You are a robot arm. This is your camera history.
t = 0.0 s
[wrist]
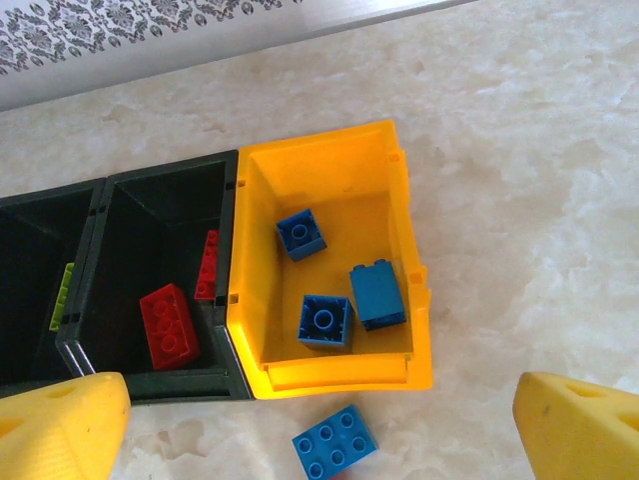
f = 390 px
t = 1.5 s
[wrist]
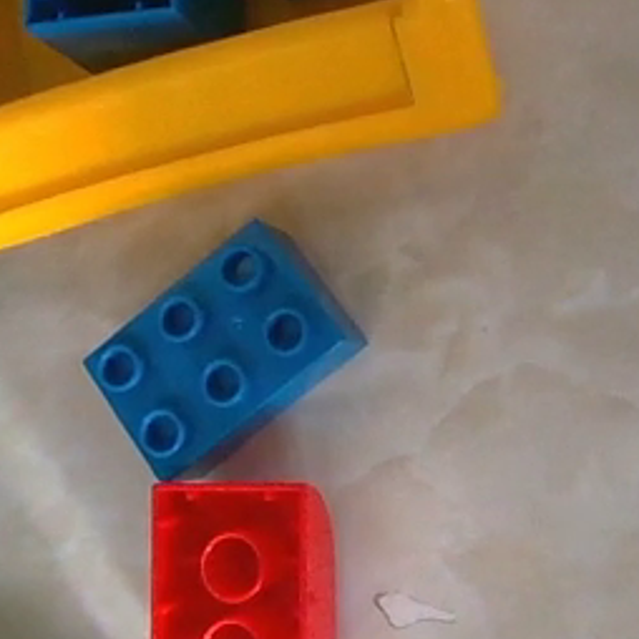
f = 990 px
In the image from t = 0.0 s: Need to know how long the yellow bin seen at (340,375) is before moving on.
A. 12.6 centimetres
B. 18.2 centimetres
B
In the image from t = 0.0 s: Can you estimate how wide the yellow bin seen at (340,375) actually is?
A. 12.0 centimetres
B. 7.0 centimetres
A
